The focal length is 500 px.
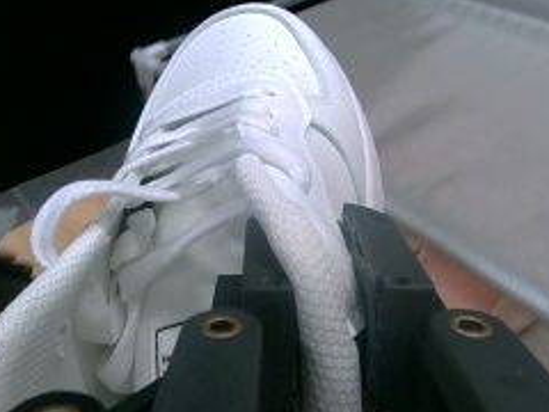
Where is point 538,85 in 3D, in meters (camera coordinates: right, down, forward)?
(0.193, -0.088, 0.364)

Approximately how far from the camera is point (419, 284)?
0.077m

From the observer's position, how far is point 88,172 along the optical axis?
4.906ft

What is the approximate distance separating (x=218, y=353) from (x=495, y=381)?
0.035m

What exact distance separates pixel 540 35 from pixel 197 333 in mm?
410

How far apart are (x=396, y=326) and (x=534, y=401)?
0.024 m

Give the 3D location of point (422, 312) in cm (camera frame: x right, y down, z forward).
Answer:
(2.3, 1.7, 7.7)

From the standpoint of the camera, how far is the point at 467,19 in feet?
1.367

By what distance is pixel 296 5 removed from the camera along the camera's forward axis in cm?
48.5

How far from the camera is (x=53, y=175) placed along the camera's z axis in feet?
4.910

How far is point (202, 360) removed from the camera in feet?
0.209

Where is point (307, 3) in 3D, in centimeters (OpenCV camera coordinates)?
(3.3, -20.1, 49.7)

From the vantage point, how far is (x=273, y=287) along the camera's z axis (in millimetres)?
79

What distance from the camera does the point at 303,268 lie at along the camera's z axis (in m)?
0.081

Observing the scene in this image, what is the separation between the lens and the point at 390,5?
45.8 cm

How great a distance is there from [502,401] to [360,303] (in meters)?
0.031

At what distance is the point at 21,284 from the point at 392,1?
397 mm
